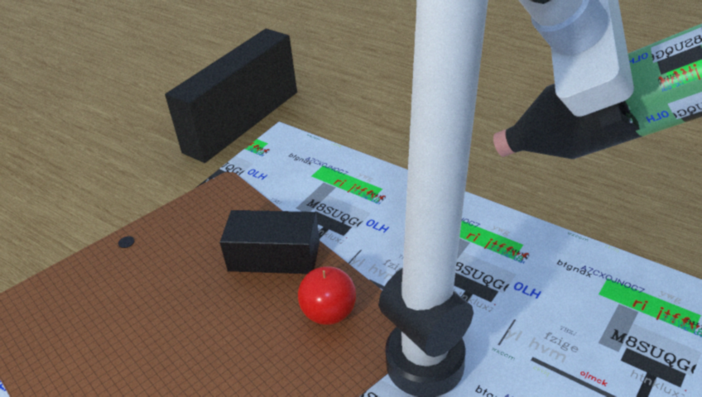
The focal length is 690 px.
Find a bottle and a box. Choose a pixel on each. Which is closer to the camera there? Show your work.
Bottle: at (650, 103), depth ≈ 68.4 cm
Box: at (271, 241), depth ≈ 84.1 cm
Comparison: 68.4 < 84.1
Answer: bottle
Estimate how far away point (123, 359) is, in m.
0.790
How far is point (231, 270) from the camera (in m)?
0.880
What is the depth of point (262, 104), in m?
2.581
